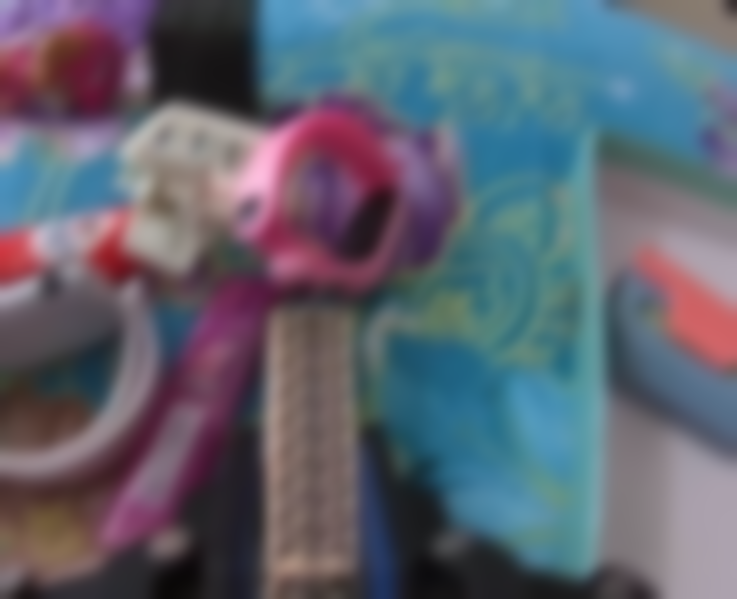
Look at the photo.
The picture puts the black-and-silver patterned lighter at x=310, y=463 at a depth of 10.7 cm.
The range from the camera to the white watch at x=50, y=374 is 12.9 cm.
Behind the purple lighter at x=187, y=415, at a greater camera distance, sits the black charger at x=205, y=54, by 4.5 cm.
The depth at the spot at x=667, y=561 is 11.7 cm.
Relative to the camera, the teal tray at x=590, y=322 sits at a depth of 13.3 cm.
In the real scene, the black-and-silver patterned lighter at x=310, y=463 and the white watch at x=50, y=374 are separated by 7.9 cm, point to point.
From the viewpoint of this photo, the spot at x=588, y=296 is 13.8 cm away.
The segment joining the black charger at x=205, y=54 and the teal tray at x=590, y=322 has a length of 14.7 cm.
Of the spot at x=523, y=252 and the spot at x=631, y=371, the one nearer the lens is the spot at x=631, y=371.
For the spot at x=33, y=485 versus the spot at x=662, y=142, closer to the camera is the spot at x=33, y=485.
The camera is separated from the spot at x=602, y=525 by 12.2 cm.
